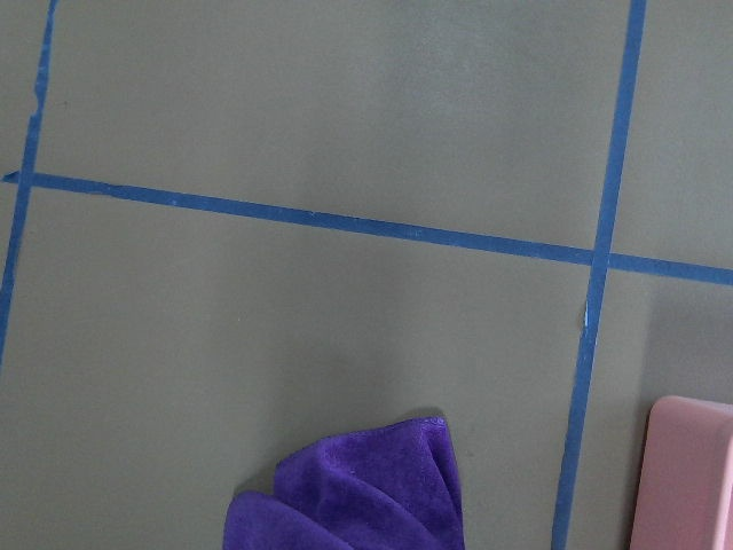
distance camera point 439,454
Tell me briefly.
Along the camera's viewing axis, point 439,454 is 32.9 cm out.
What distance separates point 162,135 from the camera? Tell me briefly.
The range from the camera to point 162,135 is 36.6 cm.
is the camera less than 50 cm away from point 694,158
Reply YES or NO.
YES
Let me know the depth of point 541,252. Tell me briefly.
Relative to the camera, point 541,252 sits at a depth of 34.2 cm.
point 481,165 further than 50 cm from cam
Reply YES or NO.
NO
